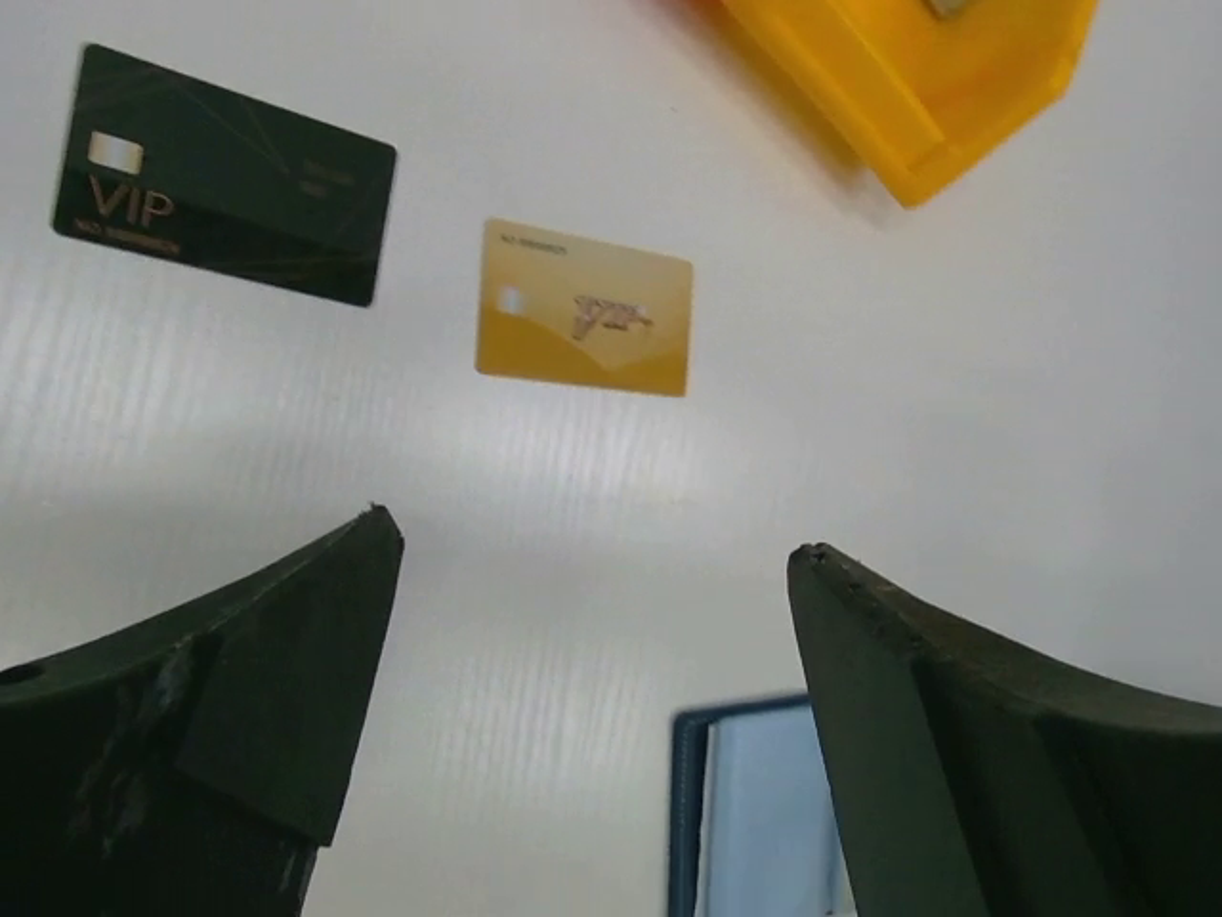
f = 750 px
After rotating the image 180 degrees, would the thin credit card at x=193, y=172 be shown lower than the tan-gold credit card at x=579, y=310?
yes
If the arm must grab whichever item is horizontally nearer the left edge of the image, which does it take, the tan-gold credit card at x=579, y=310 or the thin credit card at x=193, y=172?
the thin credit card
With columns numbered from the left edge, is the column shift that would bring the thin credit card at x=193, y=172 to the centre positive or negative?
positive
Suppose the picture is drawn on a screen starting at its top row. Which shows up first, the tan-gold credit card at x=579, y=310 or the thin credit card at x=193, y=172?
the thin credit card
